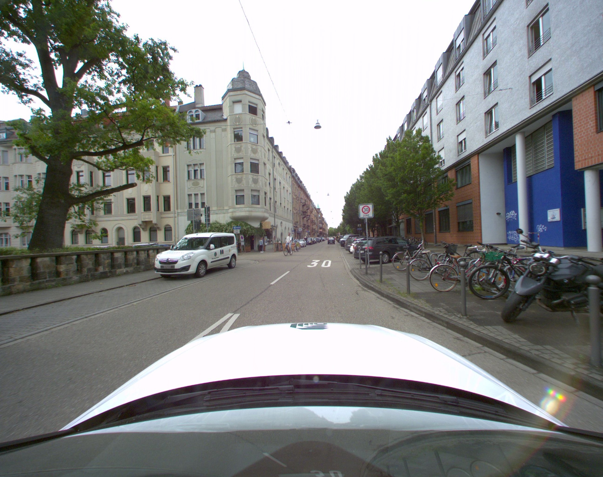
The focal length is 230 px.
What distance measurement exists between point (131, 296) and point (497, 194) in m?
22.4

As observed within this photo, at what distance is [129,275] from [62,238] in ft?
16.0

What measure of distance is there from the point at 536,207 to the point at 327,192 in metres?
28.8

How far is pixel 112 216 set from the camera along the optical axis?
2903 cm

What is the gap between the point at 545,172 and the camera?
12231 millimetres

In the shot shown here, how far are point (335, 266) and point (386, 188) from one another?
11966mm

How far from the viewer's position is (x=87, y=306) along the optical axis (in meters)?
5.38

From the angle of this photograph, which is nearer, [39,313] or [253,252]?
[39,313]

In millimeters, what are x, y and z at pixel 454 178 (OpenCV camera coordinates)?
(11851, -4628, 17964)

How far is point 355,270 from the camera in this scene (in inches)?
399

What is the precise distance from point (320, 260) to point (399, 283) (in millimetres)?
8992

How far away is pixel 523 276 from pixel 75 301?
9.66 meters

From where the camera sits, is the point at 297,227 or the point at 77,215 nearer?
the point at 77,215

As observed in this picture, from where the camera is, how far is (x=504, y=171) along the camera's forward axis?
16.3 meters

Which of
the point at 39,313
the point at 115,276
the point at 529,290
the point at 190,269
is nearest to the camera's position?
the point at 529,290

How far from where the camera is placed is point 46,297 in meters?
6.16

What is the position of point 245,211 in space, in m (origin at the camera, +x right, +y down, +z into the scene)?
(-6.98, -2.88, 25.97)

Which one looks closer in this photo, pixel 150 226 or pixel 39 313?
pixel 39 313

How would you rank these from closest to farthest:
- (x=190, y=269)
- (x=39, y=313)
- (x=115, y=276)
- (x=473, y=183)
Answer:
(x=39, y=313) < (x=190, y=269) < (x=115, y=276) < (x=473, y=183)

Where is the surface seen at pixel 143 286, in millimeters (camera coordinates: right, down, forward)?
(-5517, 1659, 7658)

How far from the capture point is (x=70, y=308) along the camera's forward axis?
532cm

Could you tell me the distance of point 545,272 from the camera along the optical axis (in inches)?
131

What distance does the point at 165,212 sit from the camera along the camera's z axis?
28.0m
